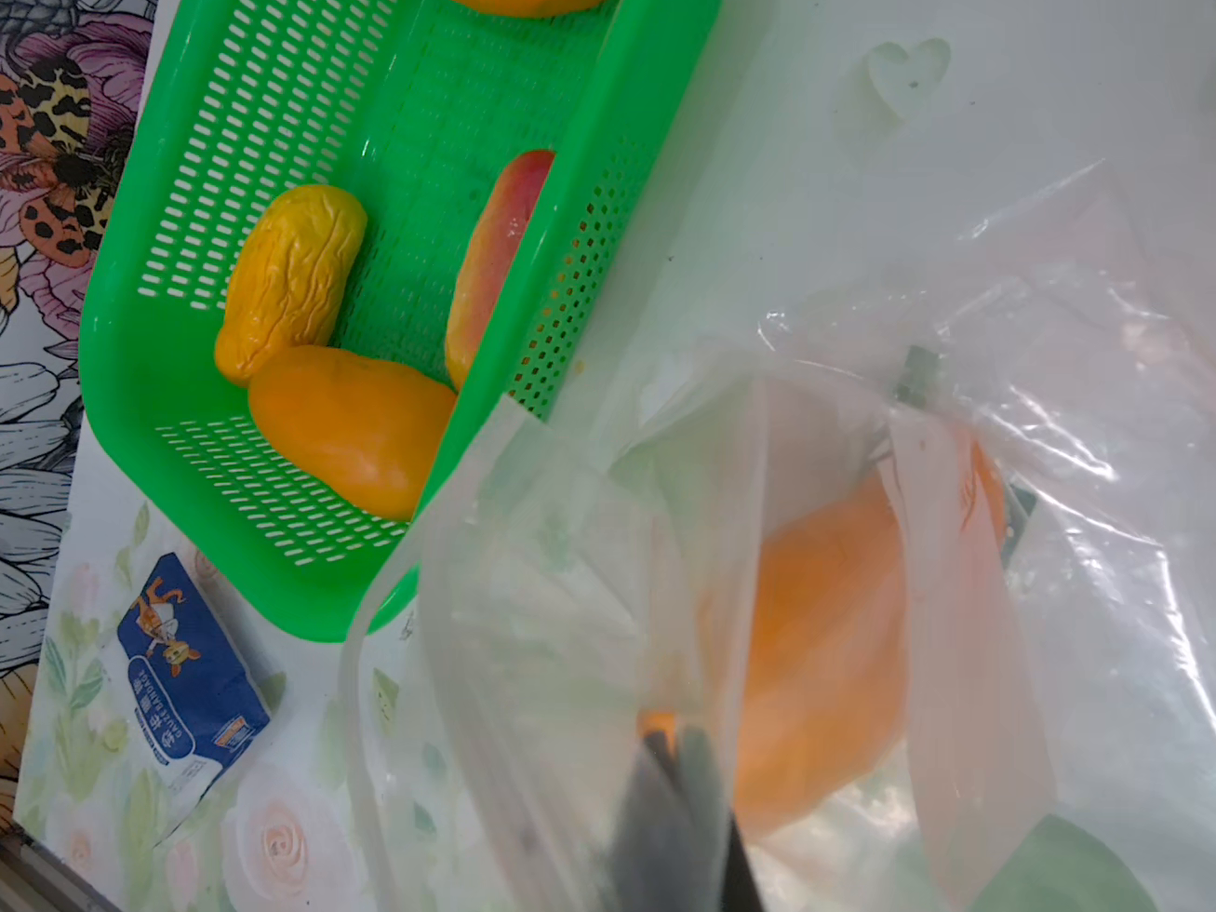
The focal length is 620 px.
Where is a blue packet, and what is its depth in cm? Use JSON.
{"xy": [201, 716], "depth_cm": 36.0}
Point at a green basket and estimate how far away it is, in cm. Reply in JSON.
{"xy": [331, 76], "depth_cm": 36.0}
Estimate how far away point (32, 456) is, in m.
0.495
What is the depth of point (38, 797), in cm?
46.3
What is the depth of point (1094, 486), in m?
0.230
